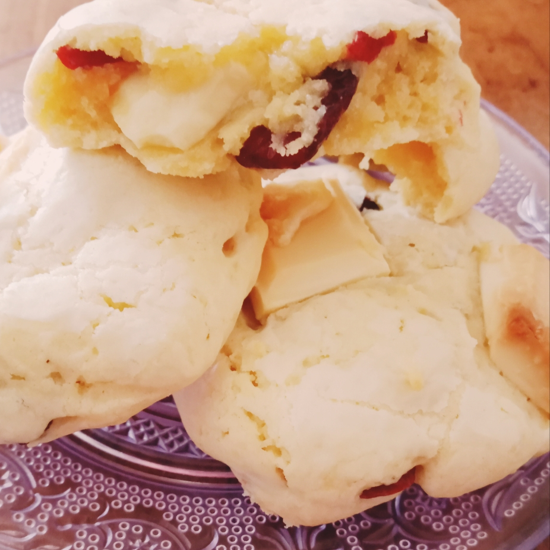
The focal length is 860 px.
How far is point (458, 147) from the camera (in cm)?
14.9
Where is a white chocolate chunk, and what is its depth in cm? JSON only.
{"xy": [312, 245], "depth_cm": 14.8}
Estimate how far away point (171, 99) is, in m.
0.123
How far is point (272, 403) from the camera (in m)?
0.137
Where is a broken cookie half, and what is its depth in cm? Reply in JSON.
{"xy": [271, 81], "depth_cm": 12.6}
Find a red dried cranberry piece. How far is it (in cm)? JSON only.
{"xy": [334, 111], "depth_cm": 12.9}
